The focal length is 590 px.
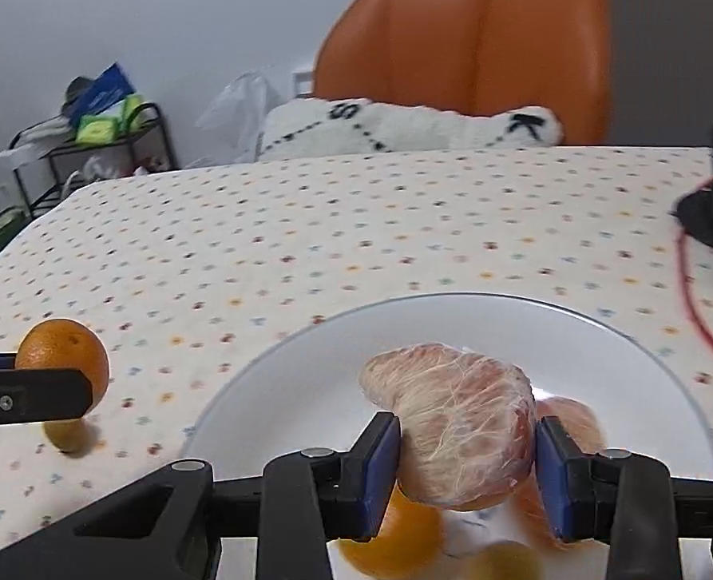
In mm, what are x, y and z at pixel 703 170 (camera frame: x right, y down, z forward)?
(286, -102, 430)

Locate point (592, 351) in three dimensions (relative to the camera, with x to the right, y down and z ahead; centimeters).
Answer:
(10.2, 2.7, 24.4)

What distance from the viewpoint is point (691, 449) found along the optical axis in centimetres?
18.7

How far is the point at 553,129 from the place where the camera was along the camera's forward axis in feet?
2.143

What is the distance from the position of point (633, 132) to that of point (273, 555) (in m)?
1.846

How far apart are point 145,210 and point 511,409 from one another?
19.27 inches

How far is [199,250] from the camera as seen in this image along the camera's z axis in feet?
1.501

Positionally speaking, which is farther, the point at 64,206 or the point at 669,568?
the point at 64,206

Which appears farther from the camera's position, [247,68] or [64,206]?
[247,68]

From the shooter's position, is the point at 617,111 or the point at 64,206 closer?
the point at 64,206

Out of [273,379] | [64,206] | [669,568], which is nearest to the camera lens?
[669,568]

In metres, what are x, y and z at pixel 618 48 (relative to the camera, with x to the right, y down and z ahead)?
(0.727, -0.702, 1.489)

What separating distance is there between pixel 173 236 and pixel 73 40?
1854 mm

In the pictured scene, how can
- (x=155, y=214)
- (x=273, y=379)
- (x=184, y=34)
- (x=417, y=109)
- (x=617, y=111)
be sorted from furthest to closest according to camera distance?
(x=184, y=34), (x=617, y=111), (x=417, y=109), (x=155, y=214), (x=273, y=379)

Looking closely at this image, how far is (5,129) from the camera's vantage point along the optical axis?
84.68 inches

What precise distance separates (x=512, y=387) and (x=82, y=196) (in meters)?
0.605

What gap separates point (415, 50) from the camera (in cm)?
83.3

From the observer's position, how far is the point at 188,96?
6.264 feet

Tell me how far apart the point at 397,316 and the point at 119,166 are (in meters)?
1.836

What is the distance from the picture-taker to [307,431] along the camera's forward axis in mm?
268

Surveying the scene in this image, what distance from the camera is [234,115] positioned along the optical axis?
5.350ft

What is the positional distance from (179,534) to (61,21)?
2295 mm

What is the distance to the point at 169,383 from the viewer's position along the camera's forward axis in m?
0.332
